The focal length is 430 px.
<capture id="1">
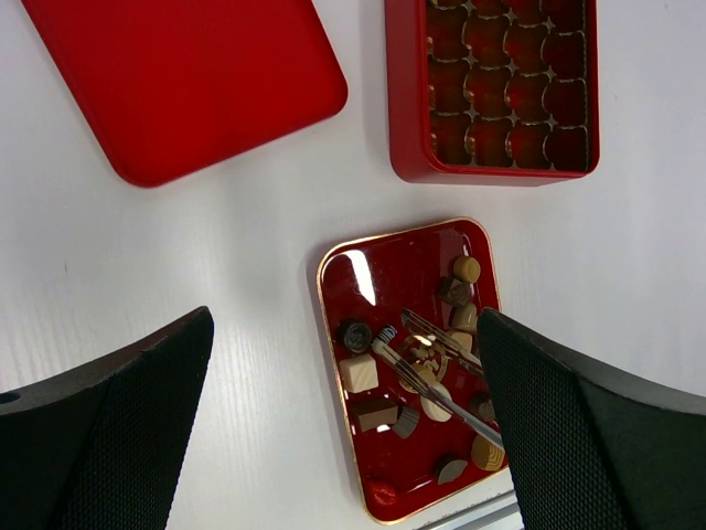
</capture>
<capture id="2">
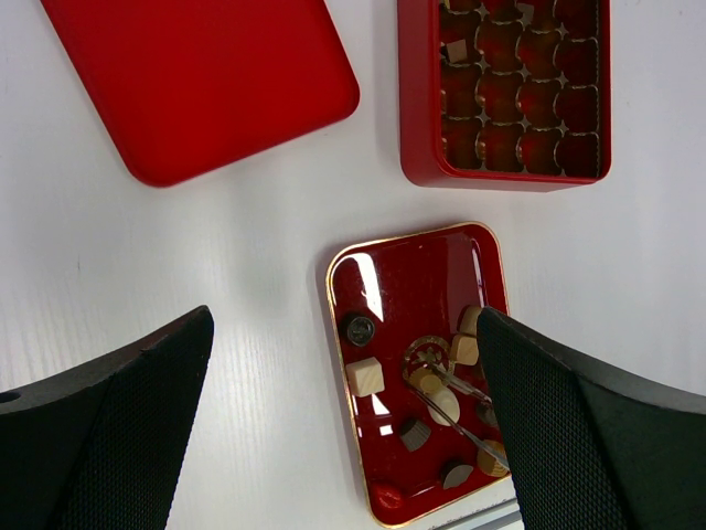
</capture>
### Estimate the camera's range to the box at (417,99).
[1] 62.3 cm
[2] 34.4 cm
2

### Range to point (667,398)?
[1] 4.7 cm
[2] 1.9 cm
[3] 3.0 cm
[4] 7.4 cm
4

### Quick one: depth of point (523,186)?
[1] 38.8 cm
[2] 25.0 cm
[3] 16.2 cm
1

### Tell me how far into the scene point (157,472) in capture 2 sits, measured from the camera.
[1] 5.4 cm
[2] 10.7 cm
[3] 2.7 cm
2

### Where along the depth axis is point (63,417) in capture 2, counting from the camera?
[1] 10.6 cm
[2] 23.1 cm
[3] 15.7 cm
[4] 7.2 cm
4

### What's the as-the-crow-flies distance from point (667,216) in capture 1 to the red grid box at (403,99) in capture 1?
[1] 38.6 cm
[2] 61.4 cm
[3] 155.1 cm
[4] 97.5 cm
1

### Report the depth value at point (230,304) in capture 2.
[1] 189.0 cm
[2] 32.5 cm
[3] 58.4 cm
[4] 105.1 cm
2

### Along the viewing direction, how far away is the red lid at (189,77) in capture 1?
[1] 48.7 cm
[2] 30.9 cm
2

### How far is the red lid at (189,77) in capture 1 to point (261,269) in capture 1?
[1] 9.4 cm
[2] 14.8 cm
2

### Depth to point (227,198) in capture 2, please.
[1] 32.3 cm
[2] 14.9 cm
1

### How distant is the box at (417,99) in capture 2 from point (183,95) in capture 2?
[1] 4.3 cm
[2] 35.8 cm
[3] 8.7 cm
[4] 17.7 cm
4

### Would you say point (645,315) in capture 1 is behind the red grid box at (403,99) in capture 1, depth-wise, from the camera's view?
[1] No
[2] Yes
2

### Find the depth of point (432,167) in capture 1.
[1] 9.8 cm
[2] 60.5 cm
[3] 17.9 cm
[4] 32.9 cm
4

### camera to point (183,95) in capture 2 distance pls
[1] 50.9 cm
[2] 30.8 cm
2

